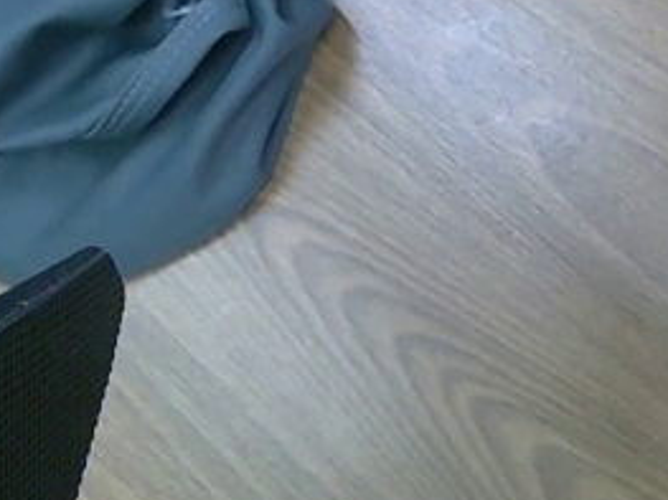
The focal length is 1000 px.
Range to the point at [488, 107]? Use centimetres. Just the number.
27.3

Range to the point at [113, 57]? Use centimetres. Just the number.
27.7

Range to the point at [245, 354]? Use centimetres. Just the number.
29.2

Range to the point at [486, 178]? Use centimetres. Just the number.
27.2

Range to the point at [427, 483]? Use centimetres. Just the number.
27.1

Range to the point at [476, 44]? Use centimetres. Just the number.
27.7

